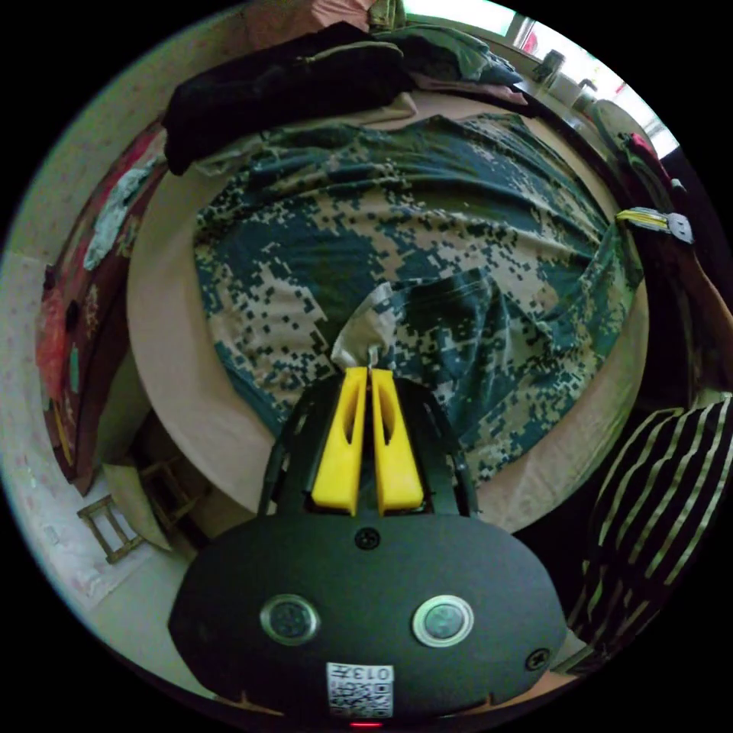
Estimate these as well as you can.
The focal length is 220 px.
Tell me how far into the scene the surface at x=437, y=265 sits, measured from the camera.
The camera is separated from the surface at x=437, y=265 by 19.7 cm.

distance from camera to the surface at x=199, y=292?
The distance between the lens and the surface at x=199, y=292 is 19.8 cm.

Tell me the distance from the viewpoint to the surface at x=241, y=207.
Measured from the camera, the surface at x=241, y=207 is 17.8 cm away.

How far is the surface at x=415, y=376 from where the picture was taken?
The camera sees the surface at x=415, y=376 at a depth of 19.6 cm.

